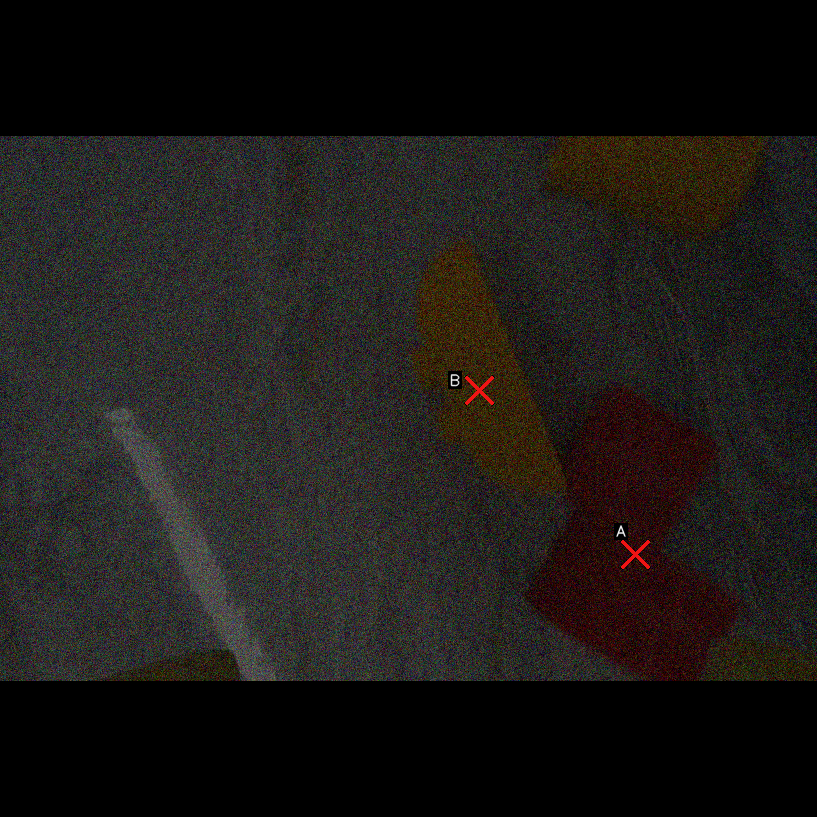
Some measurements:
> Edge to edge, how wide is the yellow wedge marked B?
0.019 metres wide.
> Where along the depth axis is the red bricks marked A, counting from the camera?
The depth is 0.167 metres.
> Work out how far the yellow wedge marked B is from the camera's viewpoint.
I'd say 0.151 metres.
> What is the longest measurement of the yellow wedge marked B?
It comes to about 0.056 metres.
